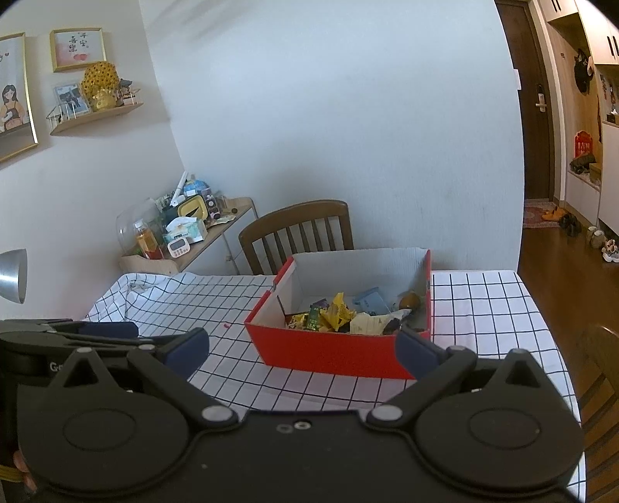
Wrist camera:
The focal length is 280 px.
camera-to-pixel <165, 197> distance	123 cm.
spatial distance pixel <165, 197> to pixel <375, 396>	125 cm.
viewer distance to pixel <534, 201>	219 cm.
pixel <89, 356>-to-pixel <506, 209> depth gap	96 cm.
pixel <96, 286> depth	88 cm.
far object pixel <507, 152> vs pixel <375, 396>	Pixel <507, 152>.
